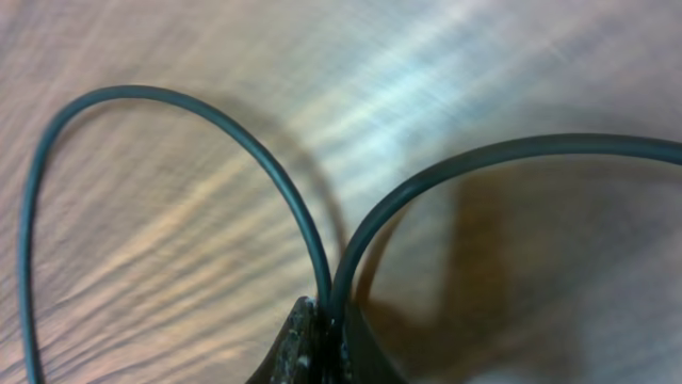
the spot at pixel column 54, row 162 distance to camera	14.1 centimetres
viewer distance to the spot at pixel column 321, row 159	10.3 centimetres
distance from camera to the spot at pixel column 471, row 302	9.1 centimetres
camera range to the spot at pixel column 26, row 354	15.0 centimetres
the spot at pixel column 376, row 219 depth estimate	9.3 centimetres
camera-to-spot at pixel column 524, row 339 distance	8.7 centimetres
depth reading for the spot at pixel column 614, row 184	8.0 centimetres
